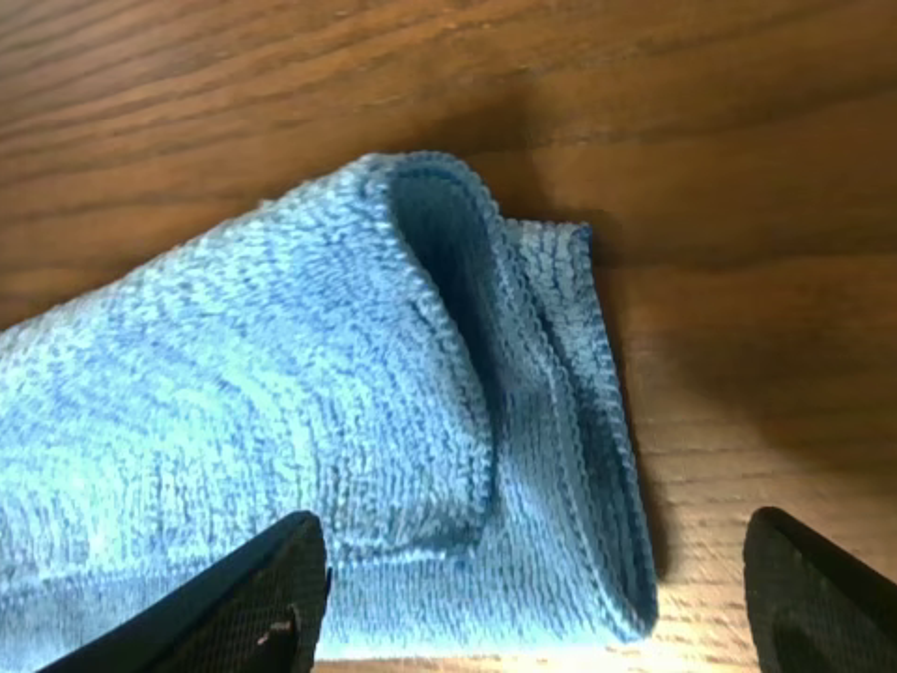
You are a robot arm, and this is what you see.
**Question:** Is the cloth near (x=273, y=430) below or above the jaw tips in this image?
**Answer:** In the image, the cloth near (x=273, y=430) is above the jaw tips.

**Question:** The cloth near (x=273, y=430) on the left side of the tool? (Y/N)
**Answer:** Y

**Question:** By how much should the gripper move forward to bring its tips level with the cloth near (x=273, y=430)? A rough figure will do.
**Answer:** To be level with the cloth near (x=273, y=430), the gripper must still advance 0.05 meters.

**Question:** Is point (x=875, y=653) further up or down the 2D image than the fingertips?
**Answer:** In the 2D image, point (x=875, y=653) appears further down.

